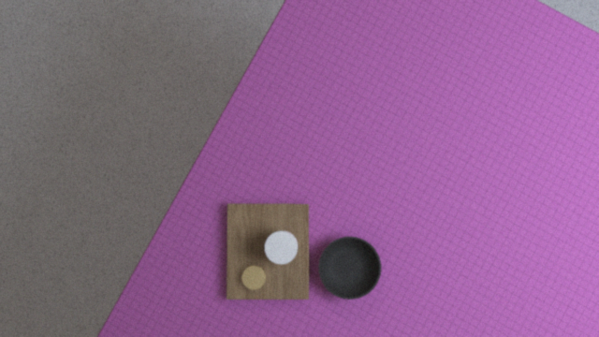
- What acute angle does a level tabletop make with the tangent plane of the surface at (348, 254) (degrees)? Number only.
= 3
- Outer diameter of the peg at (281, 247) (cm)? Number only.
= 4.7
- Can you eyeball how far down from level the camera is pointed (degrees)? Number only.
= 87
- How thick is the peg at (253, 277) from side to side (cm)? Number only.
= 3.4
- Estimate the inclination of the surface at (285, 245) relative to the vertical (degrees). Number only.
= 90
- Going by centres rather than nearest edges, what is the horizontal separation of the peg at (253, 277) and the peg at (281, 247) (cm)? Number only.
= 6.1
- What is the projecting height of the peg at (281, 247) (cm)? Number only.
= 3.9
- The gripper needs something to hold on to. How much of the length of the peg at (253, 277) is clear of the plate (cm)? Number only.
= 0.6
